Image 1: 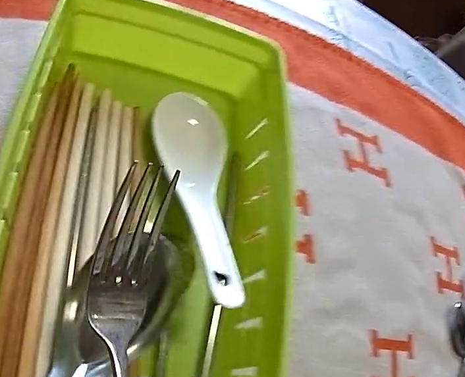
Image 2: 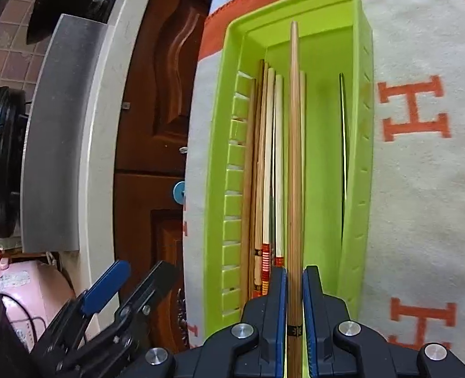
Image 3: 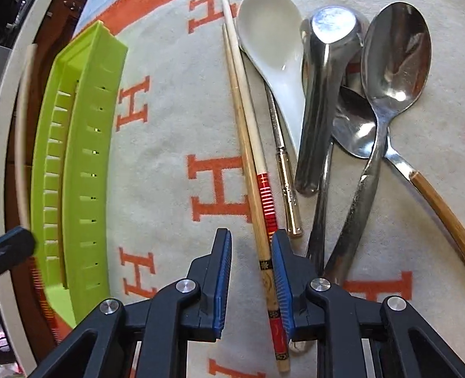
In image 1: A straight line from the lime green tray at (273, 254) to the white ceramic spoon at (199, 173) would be 0.055 m long.
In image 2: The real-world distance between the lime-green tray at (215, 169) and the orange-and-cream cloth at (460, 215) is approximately 0.178 m.
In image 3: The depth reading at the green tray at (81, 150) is 0.192 m.
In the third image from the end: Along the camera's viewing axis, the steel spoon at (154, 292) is 0.165 m out.
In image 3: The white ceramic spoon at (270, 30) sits 0.127 m from the camera.
